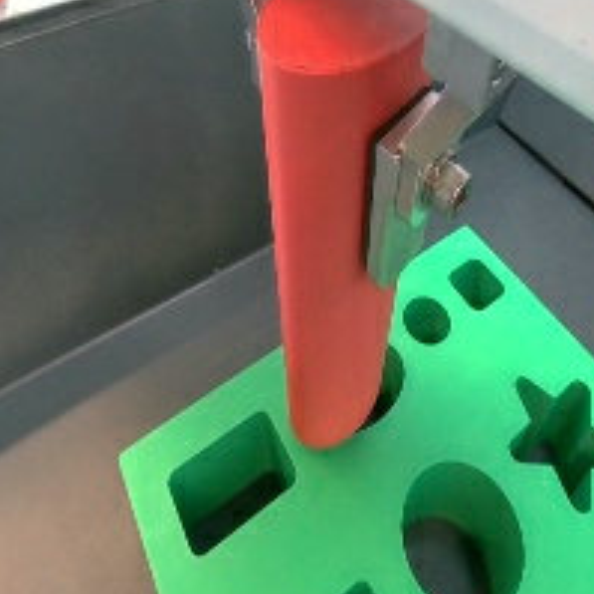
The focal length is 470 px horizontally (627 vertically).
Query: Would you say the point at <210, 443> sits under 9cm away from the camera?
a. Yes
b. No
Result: b
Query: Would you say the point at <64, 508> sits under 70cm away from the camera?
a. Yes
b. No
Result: a
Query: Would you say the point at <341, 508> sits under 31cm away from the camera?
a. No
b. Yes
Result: b
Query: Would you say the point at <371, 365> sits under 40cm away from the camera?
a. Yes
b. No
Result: a
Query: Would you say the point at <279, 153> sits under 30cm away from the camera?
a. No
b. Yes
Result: b
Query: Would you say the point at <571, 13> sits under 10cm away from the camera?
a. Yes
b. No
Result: a
